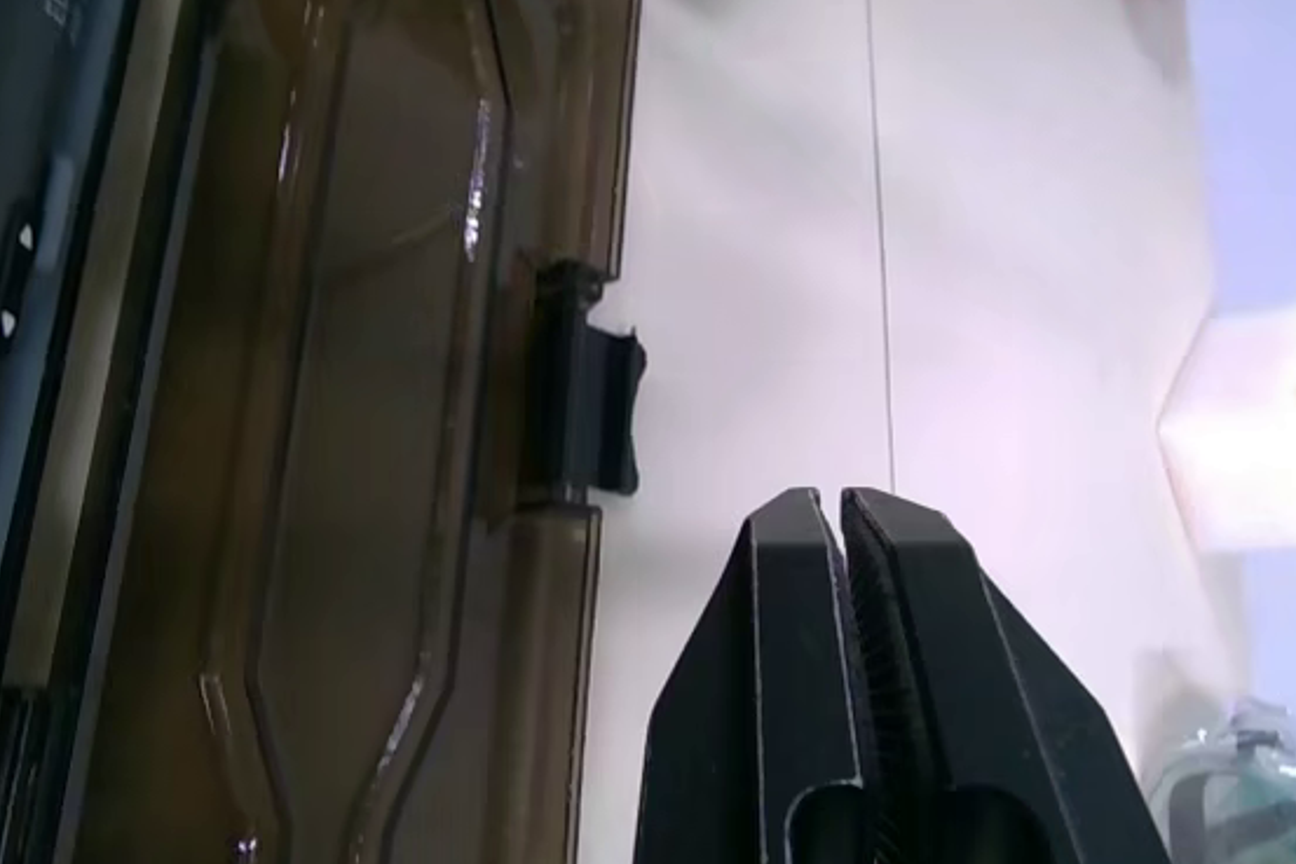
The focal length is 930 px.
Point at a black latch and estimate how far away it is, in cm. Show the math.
Location: (584, 368)
Opposite edges: (580, 498), (593, 269)
Span in the image = √((593 - 580)² + (498 - 269)²) = 229 px
Real span ≈ 4.8 cm
Distance = focal length · real span / span in the image = 930 · 4.8 / 229 = 19.5 cm
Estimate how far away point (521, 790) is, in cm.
17.0
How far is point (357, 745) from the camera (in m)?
0.149
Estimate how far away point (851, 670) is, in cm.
6.7
